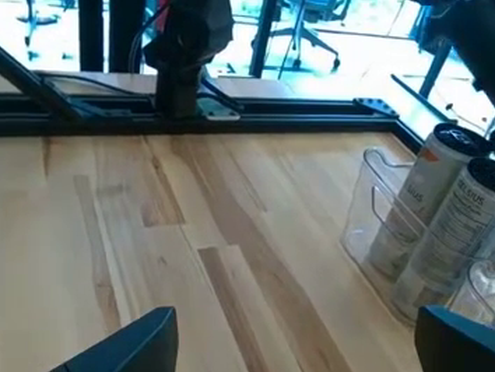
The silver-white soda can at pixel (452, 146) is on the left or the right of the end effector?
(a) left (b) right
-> b
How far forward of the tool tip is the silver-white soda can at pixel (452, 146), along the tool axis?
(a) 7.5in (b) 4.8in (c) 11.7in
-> c
